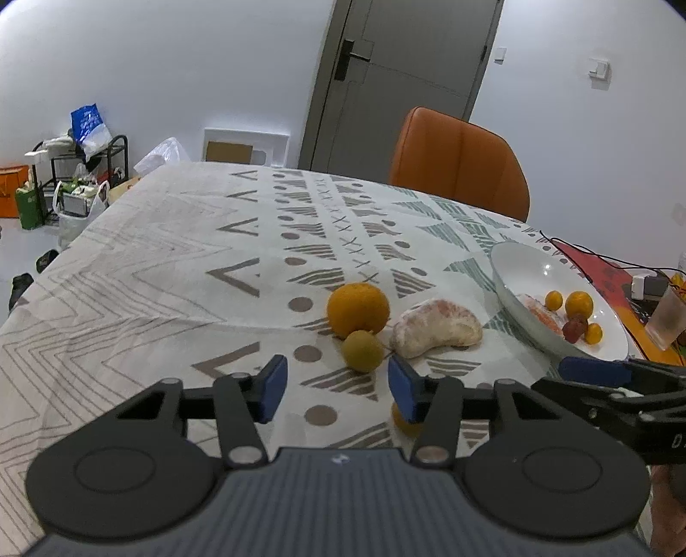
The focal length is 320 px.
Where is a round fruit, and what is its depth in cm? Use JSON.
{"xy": [358, 306], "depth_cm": 20.6}
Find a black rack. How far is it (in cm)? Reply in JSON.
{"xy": [112, 148], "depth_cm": 127.9}
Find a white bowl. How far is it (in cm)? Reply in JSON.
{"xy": [522, 269], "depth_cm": 35.1}
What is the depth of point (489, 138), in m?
0.782
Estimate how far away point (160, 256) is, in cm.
23.9
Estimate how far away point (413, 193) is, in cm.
52.9
